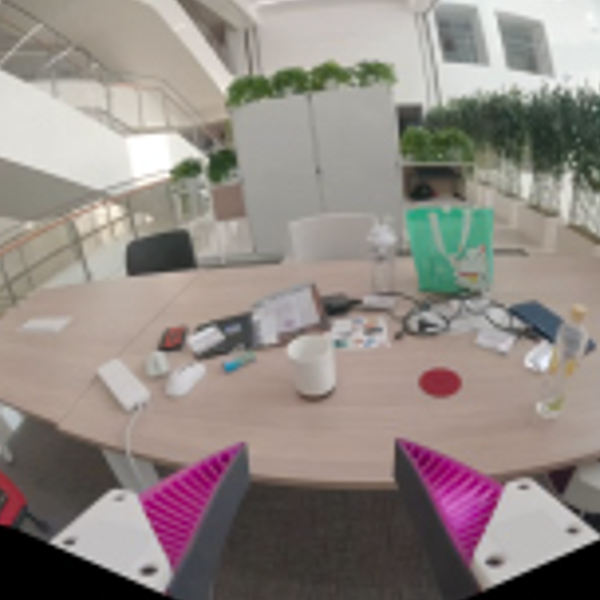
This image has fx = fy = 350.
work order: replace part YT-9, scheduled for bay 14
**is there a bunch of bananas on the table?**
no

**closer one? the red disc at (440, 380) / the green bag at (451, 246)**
red disc

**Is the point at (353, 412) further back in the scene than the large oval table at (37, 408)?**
No

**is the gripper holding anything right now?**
no, it's empty

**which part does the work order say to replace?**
the work order says to replace part YT-9.

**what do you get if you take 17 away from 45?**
45 minus 17 is 28.

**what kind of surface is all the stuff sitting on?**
a light wooden table

